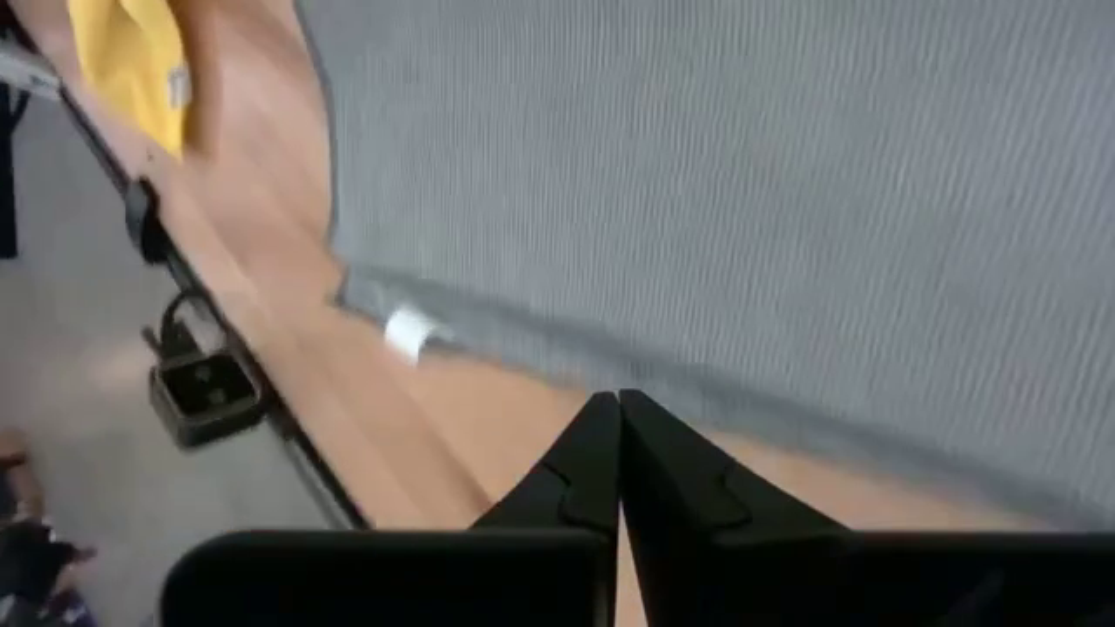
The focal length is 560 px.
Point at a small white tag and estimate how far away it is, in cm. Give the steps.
Pixel: (408, 330)
Edge pixels: (397, 349), (420, 312)
Size in pixels = √((420 − 397)² + (349 − 312)²) = 44 px
Physical size ≈ 1.8 cm
Distance = focal length × physical size ÷ size in pixels = 560 × 1.8 ÷ 44 = 22.9 cm
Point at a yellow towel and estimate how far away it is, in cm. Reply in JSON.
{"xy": [126, 28], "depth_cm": 31.9}
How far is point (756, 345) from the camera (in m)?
0.162
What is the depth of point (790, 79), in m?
0.143
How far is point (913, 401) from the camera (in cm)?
14.1
